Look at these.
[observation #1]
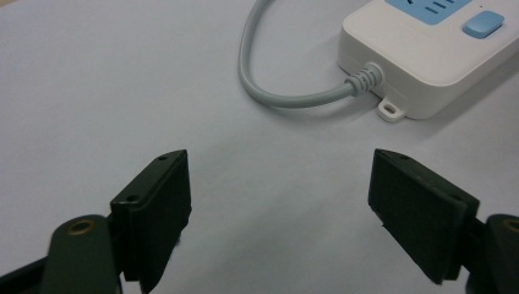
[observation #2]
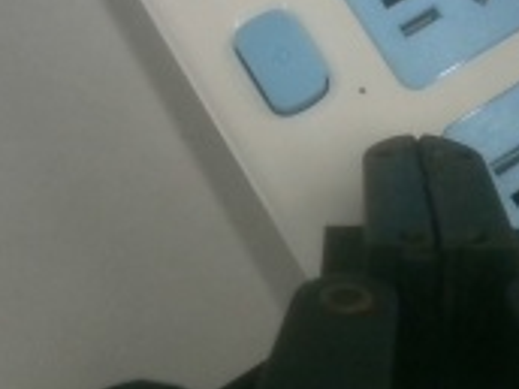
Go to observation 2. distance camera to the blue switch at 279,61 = 11.3 cm.
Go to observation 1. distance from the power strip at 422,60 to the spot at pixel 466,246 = 9.9 cm.
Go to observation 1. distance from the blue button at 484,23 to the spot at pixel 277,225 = 14.5 cm.
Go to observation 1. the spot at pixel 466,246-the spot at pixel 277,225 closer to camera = The spot at pixel 466,246.
